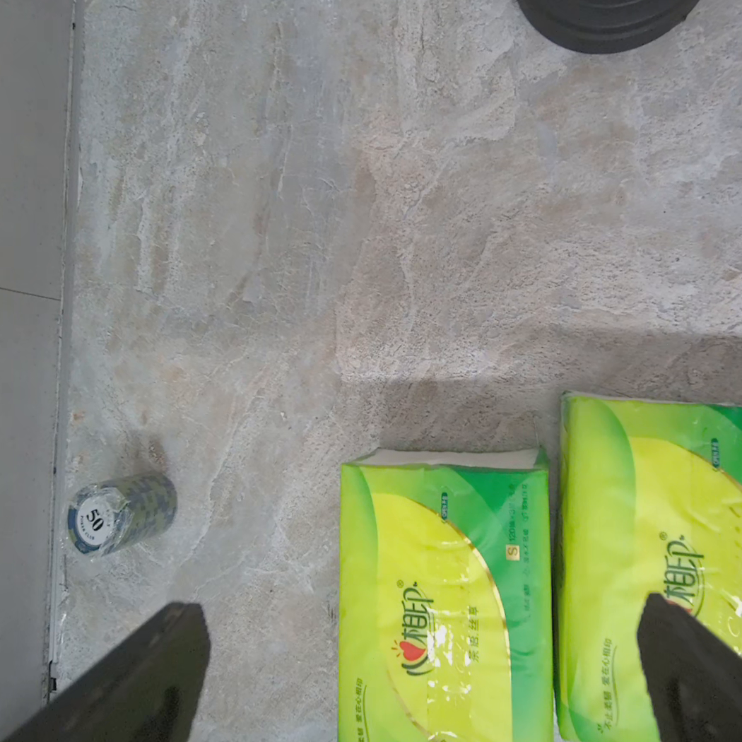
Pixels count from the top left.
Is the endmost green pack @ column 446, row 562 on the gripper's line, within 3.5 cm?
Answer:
No
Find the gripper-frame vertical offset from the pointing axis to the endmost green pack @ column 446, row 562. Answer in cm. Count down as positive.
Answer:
7.6
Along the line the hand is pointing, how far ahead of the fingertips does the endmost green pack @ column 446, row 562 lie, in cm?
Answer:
7.9
